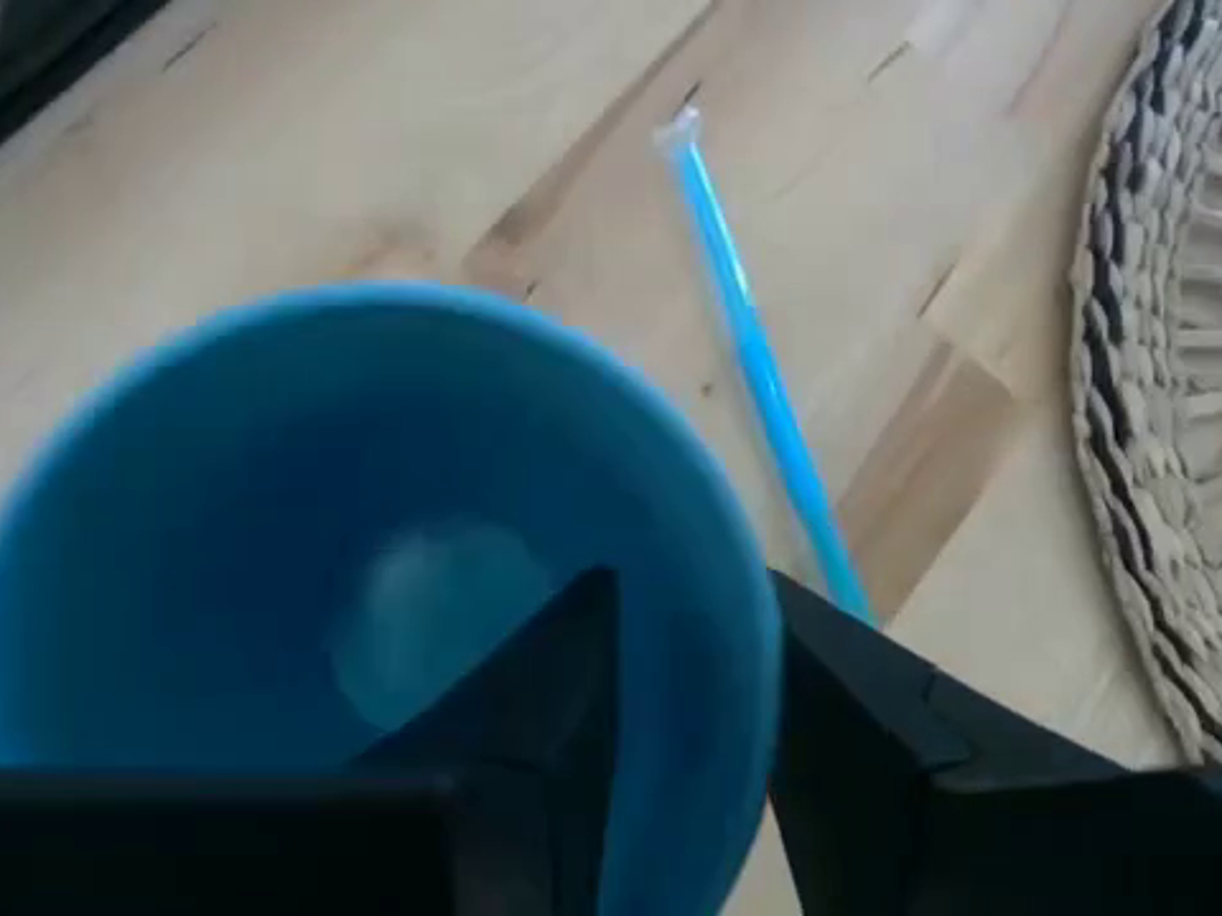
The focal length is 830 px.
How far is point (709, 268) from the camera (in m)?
0.20
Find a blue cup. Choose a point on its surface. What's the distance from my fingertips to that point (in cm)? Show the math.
Where the fingertips would meet: pixel (685, 610), depth ≈ 11.0 cm
Blue cup: pixel (232, 627), depth ≈ 11.8 cm
Forward = object depth − fingertip depth = 11.8 − 11.0 = 0.8 cm
Right of the fingertips ≈ -6.4 cm
Down from the fingertips ≈ 0.4 cm
Distance = √(forward² + right² + down²) = √(0.8² + (-6.4)² + 0.4²) = 6.5 cm
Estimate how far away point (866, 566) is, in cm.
19.3
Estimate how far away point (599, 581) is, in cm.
10.0
